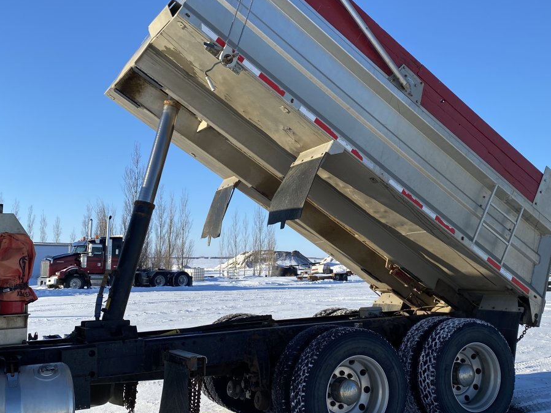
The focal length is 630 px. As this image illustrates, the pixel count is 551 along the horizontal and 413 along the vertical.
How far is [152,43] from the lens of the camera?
16.5ft

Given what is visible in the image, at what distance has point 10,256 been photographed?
449 cm

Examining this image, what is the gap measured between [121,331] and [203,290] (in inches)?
896

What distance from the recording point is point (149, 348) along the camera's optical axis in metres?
4.92

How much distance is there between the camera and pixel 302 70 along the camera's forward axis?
16.3 feet

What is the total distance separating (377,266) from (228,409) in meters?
2.27

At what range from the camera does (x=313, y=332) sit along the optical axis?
5.41 m

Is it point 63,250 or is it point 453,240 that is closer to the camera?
point 453,240

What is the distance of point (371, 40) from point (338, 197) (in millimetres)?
1582

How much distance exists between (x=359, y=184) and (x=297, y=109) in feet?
3.57

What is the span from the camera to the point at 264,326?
603cm

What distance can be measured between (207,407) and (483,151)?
13.1ft

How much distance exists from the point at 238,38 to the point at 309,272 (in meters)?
41.4

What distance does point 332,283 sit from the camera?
122ft

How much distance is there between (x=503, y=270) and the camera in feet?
19.5

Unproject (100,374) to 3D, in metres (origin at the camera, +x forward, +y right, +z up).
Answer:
(4.76, -1.27, -1.22)

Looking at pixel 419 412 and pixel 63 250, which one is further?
pixel 63 250

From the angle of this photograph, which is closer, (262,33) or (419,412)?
(262,33)

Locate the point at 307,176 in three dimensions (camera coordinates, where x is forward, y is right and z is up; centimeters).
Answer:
(507, 26, 24)

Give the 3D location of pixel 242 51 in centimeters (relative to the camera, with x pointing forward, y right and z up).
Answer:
(475, -25, 118)

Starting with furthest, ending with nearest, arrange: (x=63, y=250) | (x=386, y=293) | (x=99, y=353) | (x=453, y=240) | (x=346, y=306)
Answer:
(x=63, y=250) → (x=346, y=306) → (x=386, y=293) → (x=453, y=240) → (x=99, y=353)

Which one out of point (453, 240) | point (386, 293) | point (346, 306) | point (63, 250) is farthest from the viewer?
point (63, 250)

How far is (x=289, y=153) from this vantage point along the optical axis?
567 cm
